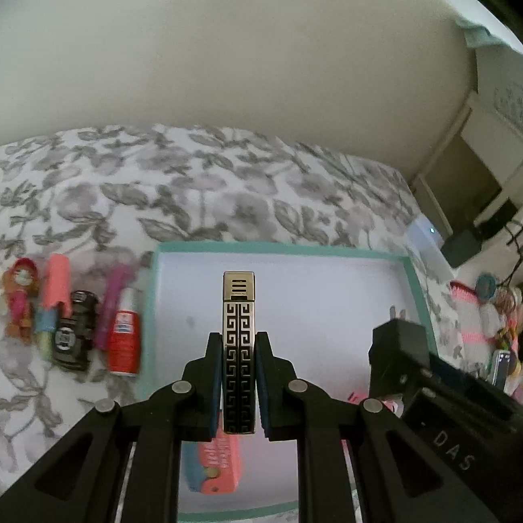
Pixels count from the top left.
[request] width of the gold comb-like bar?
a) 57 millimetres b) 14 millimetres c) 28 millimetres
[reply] b
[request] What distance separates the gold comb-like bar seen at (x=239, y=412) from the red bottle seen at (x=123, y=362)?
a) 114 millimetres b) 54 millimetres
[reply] a
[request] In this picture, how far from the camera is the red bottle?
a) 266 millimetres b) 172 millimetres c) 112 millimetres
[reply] b
